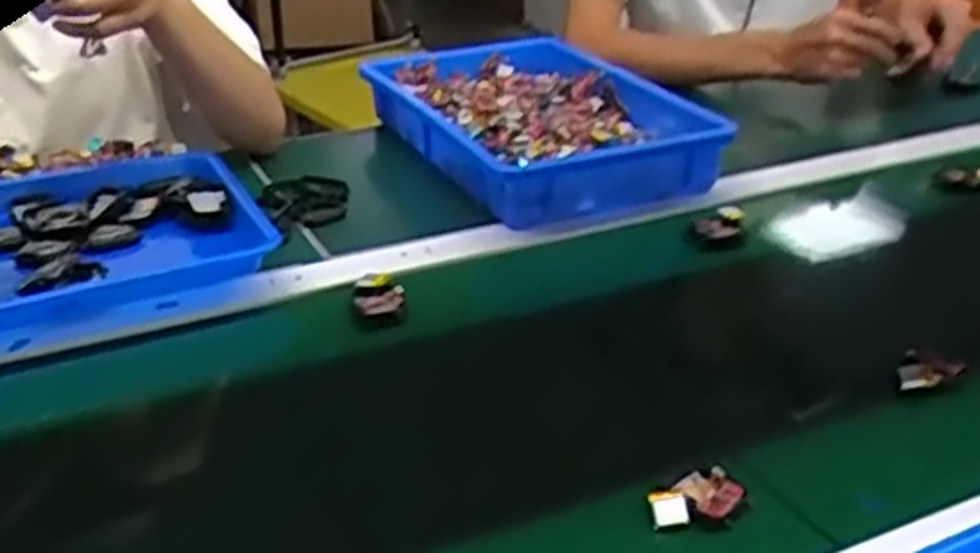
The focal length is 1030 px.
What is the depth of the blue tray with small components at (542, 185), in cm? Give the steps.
Opposite edges: (360, 66), (736, 132)
Real size ~ 39.5 cm
Size in the image = sqrt((736 - 360)**2 + (132 - 66)**2) = 382 px
Distance from the camera = focal length * real size / size in the image = 1030 * 39.5 / 382 = 106.5 cm
